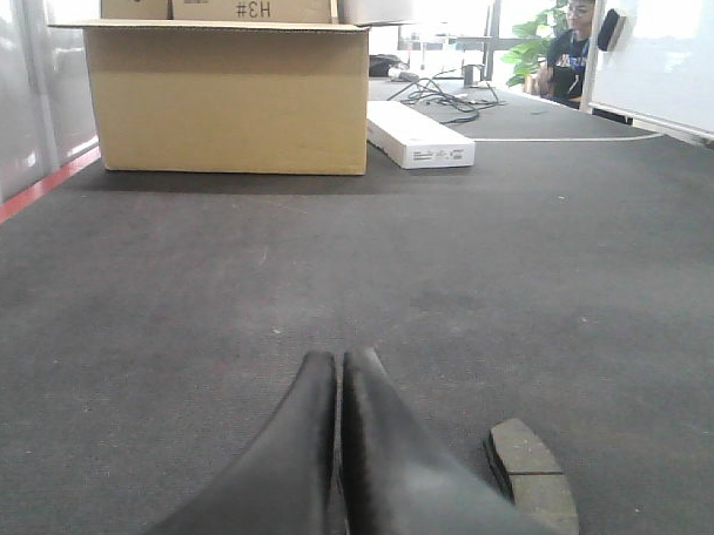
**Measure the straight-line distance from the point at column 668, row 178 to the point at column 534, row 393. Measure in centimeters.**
Estimated: 77.0cm.

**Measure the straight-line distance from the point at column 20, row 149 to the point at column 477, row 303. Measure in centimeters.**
Estimated: 79.4cm.

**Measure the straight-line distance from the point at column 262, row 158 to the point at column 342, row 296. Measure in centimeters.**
Estimated: 49.8cm.

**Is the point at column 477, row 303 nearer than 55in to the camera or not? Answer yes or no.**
yes

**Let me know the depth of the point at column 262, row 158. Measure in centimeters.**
The point at column 262, row 158 sits about 99.6cm away.

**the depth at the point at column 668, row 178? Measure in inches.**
Looks like 40.8in.

